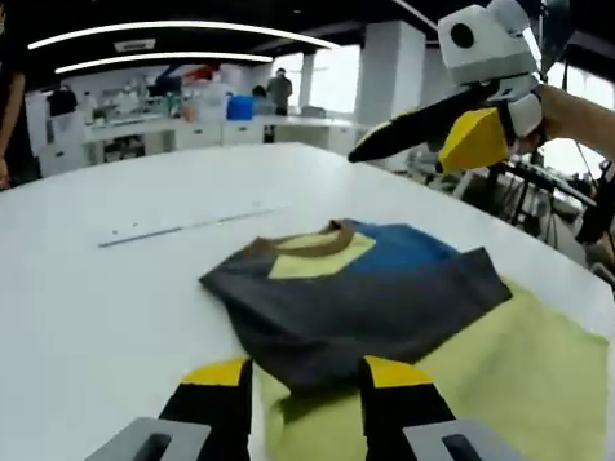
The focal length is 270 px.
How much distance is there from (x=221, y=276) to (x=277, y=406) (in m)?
0.145

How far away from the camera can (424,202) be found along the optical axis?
22.40 inches

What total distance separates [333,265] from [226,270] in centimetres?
11.6

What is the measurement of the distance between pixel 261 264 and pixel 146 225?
20.4 cm

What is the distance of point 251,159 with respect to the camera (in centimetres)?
76.3

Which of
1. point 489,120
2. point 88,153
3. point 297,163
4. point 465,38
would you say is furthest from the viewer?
point 88,153

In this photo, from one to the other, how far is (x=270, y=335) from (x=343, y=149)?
3076 mm

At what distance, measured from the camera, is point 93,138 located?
5.244 feet

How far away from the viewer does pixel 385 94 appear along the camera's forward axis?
363.2cm

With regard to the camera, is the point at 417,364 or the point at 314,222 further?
the point at 314,222

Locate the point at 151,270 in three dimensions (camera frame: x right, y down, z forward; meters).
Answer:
(-0.170, 0.042, 0.263)

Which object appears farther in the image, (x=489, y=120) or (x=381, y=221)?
(x=381, y=221)

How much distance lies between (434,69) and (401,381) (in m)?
5.072

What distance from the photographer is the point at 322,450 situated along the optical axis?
0.120 metres

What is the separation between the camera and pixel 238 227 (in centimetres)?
37.1

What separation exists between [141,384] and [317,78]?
19.710 ft

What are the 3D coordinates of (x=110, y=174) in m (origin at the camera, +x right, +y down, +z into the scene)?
(-0.531, -0.159, 0.591)

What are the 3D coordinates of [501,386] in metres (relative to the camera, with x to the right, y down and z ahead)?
(0.160, 0.124, 0.154)

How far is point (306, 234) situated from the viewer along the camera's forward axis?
366 mm

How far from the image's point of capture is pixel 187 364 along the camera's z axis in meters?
0.167

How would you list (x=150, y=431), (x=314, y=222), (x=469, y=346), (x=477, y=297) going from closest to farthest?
(x=150, y=431)
(x=469, y=346)
(x=477, y=297)
(x=314, y=222)

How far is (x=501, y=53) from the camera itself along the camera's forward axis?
129mm

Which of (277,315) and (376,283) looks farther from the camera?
(376,283)
